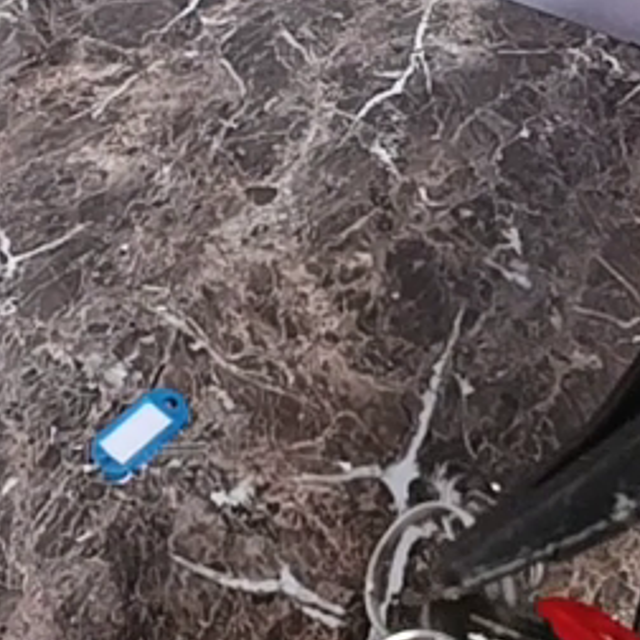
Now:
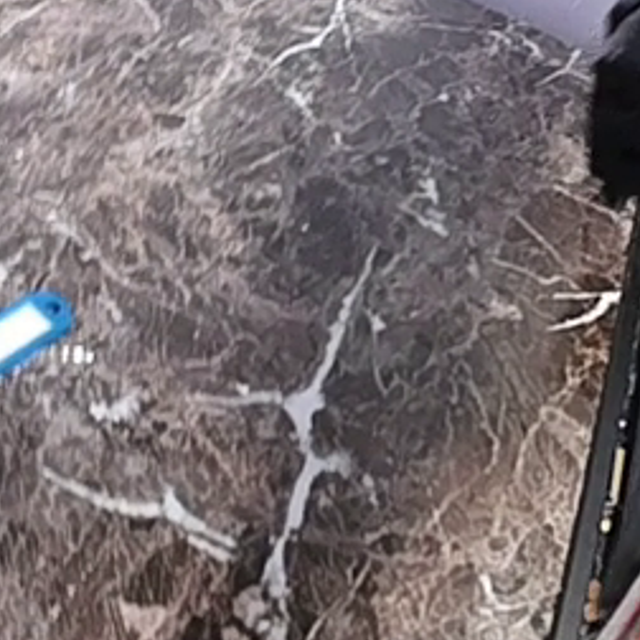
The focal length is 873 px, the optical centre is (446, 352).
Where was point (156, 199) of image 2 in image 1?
[255, 280]
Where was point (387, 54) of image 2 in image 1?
[467, 92]
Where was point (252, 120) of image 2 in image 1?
[341, 184]
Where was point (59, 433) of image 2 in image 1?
[186, 521]
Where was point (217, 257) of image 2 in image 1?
[315, 335]
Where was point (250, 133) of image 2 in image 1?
[339, 198]
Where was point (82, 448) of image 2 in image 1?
[207, 533]
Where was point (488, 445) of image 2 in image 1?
hidden
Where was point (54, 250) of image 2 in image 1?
[166, 343]
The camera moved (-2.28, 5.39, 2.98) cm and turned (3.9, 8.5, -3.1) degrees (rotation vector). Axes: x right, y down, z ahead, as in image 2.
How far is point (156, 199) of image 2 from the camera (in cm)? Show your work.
In image 1: (255, 280)
Lens distortion: too large to triangulate
Estimated depth: about 36.6 cm
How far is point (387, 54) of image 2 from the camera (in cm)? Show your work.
In image 1: (467, 92)
Lens distortion: too large to triangulate
Estimated depth: about 51.6 cm
